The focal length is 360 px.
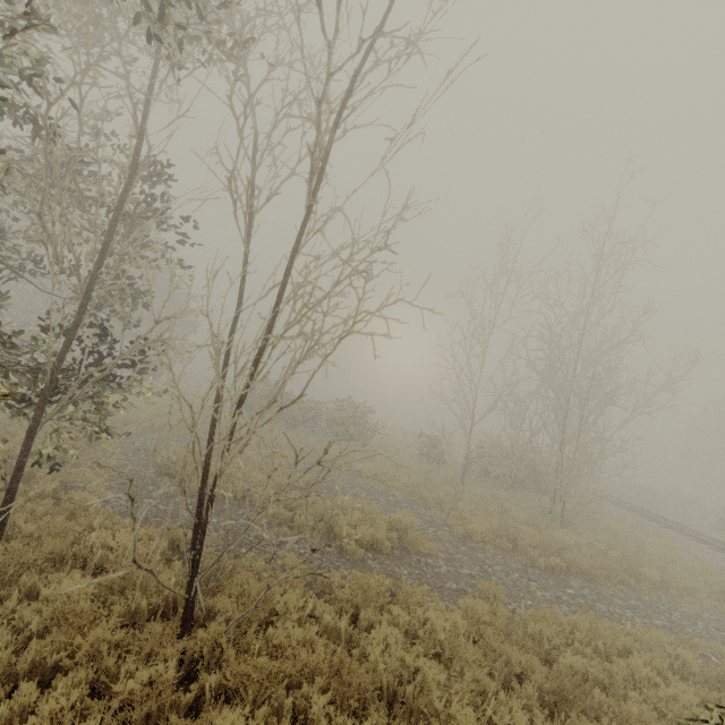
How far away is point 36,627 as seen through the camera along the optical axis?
4543mm

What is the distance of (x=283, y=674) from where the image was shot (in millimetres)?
4484

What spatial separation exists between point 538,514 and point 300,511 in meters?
12.2

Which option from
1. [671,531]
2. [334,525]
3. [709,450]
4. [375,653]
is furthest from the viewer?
[709,450]

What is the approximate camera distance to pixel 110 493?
9.54 meters

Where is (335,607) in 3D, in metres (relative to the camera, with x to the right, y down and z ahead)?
(-0.46, 4.25, 6.28)

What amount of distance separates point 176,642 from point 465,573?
24.8 ft

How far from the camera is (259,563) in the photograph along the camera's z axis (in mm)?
7477

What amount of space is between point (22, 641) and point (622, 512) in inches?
1089

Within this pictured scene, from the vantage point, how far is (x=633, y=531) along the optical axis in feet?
54.6

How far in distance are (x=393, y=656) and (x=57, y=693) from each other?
12.8 feet

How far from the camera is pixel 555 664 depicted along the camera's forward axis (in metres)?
6.24

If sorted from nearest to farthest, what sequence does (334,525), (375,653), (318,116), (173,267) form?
1. (318,116)
2. (375,653)
3. (173,267)
4. (334,525)

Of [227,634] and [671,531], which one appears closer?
[227,634]

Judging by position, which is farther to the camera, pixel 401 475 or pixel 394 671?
pixel 401 475

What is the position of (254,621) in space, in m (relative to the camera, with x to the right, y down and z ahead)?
(-1.69, 4.04, 5.66)

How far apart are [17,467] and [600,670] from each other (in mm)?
10549

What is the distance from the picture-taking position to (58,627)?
461 centimetres

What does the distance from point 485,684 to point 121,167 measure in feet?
37.0

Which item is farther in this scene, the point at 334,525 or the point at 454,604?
the point at 334,525

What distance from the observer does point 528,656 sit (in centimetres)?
600

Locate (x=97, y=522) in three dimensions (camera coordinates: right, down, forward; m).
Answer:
(-5.28, 3.20, 7.23)

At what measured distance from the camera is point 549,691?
552 cm
